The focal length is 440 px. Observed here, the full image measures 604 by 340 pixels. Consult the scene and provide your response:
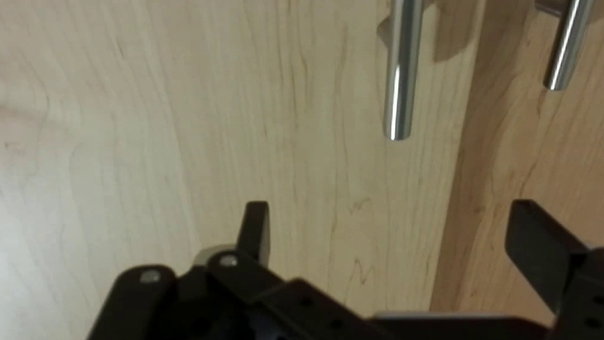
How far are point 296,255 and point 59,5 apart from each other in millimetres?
170

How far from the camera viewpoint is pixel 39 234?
0.232 meters

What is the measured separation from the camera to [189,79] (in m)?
0.194

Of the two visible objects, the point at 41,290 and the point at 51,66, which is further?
the point at 41,290

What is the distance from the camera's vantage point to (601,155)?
29.4cm

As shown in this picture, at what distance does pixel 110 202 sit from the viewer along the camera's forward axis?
0.739 ft

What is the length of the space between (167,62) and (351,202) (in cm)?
11.9

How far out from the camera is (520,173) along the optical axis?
0.292 meters

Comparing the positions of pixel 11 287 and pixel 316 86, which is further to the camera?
pixel 11 287

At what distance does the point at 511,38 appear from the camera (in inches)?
9.28

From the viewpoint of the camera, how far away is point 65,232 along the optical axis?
0.764ft

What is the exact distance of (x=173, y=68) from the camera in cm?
19.0

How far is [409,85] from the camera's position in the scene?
169mm

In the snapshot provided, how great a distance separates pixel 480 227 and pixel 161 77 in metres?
0.239

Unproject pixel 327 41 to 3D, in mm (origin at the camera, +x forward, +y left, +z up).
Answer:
(190, -11, 56)

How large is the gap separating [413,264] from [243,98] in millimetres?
154

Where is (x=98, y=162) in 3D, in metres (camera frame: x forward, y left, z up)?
(0.212, 0.097, 0.004)

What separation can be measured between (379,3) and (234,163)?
100 millimetres

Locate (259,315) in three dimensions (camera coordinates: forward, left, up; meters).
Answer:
(0.094, 0.009, -0.031)

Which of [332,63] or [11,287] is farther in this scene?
[11,287]

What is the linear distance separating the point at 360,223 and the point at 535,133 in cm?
12.8
